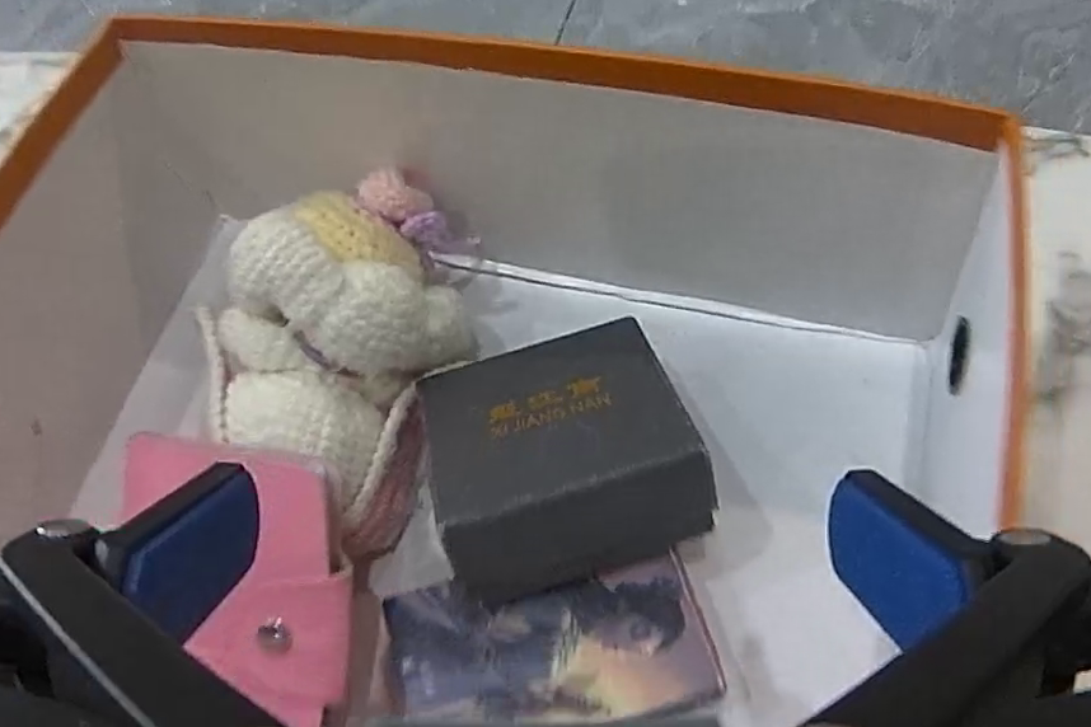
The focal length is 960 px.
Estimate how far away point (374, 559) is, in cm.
28.2
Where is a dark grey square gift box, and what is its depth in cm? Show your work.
Position in the image: (563, 450)
Edges: (433, 501), (692, 423)
Apparent size = √((692 − 433)² + (501 − 423)²) = 270 px
True size ≈ 7.2 cm
Distance = focal length × true size ÷ apparent size = 960 × 7.2 ÷ 270 = 25.6 cm
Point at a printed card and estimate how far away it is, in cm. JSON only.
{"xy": [563, 634], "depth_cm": 25.0}
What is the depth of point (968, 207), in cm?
25.0
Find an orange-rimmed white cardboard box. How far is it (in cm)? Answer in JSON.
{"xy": [563, 61], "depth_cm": 26.0}
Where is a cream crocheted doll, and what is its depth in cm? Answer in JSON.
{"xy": [342, 308], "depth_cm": 27.7}
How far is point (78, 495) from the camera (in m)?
0.309
